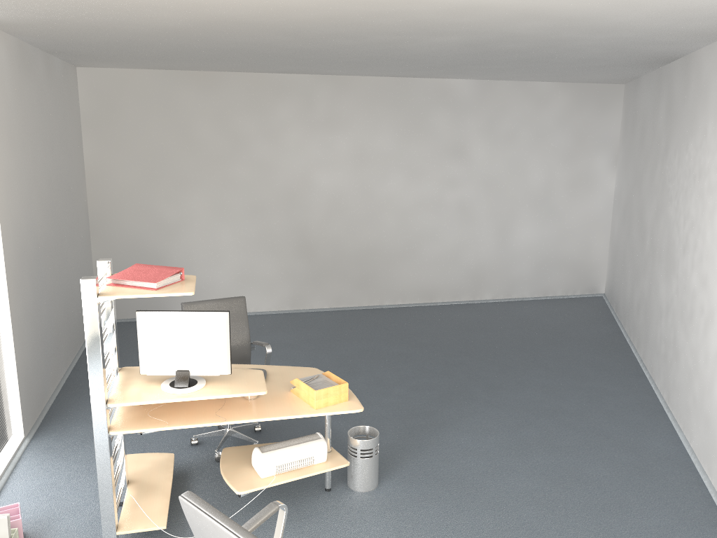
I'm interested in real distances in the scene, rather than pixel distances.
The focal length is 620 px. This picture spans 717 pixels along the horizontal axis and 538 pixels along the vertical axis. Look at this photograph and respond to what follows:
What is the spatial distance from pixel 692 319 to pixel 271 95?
5166 mm

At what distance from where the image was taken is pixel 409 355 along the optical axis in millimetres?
6582

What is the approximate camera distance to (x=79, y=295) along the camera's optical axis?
6.67 meters

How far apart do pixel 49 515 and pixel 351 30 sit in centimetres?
369

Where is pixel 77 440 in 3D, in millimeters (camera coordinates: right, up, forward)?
(-2130, -1297, 4704)

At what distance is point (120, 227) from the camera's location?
743 cm

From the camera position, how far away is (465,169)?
27.1 feet

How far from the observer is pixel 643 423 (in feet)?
16.6

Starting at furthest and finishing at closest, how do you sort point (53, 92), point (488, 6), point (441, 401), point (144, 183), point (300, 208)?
point (300, 208), point (144, 183), point (53, 92), point (441, 401), point (488, 6)

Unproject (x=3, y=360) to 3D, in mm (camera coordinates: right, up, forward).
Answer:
(-2552, -658, 4469)

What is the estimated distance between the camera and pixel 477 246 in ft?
28.0

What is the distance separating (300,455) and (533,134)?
612cm

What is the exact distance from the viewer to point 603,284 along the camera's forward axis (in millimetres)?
9116

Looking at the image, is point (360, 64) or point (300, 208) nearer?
point (360, 64)

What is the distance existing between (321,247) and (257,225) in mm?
866

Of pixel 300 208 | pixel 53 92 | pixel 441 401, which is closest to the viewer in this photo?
pixel 441 401

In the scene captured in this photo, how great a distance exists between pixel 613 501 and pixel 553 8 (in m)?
3.05

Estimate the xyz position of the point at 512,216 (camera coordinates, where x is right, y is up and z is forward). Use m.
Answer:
(2.13, 0.73, 8.55)

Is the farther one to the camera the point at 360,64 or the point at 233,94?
the point at 233,94

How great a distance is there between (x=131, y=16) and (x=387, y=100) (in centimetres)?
437

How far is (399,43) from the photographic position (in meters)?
4.89

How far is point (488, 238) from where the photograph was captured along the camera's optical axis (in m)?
8.54

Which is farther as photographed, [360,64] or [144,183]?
[144,183]
